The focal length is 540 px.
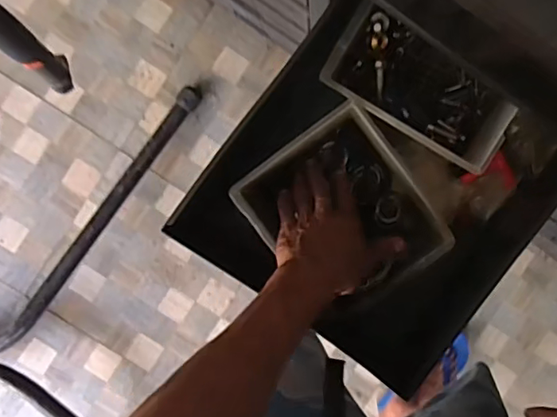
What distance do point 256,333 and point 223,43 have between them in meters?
0.925

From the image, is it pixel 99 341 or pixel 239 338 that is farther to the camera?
pixel 99 341

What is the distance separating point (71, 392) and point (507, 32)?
49.46 inches

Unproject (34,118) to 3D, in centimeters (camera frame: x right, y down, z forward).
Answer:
(-53.1, -19.8, 127.2)

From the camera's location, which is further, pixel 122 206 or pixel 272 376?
pixel 122 206

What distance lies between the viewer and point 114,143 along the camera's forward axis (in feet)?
4.158

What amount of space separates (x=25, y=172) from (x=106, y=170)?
6.91 inches

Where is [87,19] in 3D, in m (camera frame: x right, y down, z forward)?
(-0.408, -0.411, 1.239)

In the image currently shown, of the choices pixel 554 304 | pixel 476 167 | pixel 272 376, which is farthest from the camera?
pixel 554 304

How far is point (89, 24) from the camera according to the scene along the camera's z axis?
4.067ft

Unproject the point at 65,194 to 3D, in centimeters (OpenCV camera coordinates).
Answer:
(-47.3, -3.2, 129.2)

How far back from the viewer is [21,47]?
28.76 inches

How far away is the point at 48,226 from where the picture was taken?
1.294 metres

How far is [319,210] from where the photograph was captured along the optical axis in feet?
1.864

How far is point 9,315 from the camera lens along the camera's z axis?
131.7 cm

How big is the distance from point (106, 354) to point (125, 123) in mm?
530

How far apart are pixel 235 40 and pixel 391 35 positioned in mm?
685

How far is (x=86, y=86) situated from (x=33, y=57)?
1.739 ft

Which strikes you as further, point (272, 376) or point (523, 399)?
point (523, 399)

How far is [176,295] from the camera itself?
1.283 metres

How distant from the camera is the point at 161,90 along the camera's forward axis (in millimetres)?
1243

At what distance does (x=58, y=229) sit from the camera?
4.236 ft

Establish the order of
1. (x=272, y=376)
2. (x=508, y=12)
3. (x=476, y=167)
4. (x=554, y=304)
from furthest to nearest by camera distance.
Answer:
(x=554, y=304) → (x=476, y=167) → (x=272, y=376) → (x=508, y=12)
